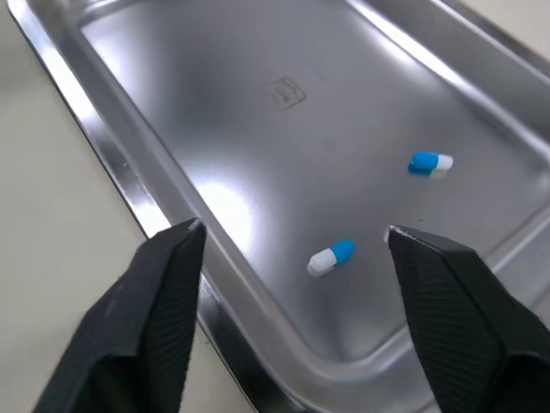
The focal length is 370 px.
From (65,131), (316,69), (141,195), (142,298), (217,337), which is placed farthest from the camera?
(316,69)

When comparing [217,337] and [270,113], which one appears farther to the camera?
[270,113]

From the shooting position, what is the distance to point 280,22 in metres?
0.236

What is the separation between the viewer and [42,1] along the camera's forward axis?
8.11 inches

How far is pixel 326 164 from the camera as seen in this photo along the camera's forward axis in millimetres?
184

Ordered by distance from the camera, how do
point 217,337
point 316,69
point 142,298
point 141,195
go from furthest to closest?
point 316,69
point 141,195
point 217,337
point 142,298

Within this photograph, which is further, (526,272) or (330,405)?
(526,272)

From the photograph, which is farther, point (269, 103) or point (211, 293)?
point (269, 103)

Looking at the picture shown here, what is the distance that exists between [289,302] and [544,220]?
0.434 ft

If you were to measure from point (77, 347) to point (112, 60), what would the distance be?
19.7 cm

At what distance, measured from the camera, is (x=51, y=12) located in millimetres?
211

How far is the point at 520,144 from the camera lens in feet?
0.639

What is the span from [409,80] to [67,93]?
18.4 centimetres

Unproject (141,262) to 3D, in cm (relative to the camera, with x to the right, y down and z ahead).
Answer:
(-2.7, 1.1, 7.4)

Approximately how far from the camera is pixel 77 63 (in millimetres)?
205

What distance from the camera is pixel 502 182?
7.23 inches

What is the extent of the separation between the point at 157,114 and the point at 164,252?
0.135m

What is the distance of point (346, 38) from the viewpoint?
0.757 ft

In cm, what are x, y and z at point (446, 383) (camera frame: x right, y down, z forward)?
(3.4, 3.5, 7.2)

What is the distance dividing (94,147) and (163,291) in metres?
0.111

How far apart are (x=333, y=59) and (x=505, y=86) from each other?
0.312 feet

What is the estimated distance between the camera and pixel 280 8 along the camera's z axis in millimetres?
243

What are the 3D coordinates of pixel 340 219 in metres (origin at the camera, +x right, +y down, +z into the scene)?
(0.030, 0.006, 0.169)
